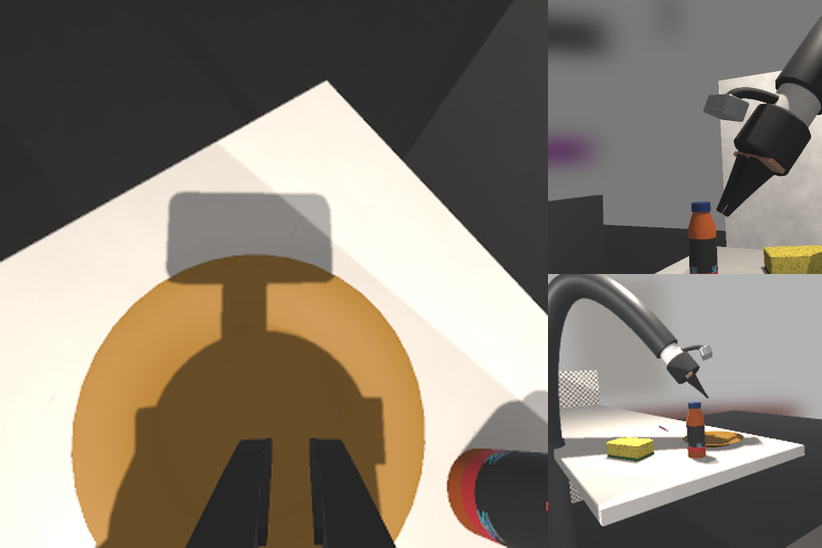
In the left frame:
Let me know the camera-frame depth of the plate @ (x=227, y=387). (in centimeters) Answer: About 22.8 centimeters from the camera.
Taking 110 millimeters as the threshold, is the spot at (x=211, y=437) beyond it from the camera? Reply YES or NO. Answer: YES
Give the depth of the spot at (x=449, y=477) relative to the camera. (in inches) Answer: Somewhere near 9.0 inches.
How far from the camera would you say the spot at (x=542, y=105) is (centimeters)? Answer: The camera is 51.4 centimeters from the spot at (x=542, y=105).
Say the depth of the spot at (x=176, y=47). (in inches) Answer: The depth is 49.6 inches.
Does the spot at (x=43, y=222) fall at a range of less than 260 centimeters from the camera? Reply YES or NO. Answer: YES
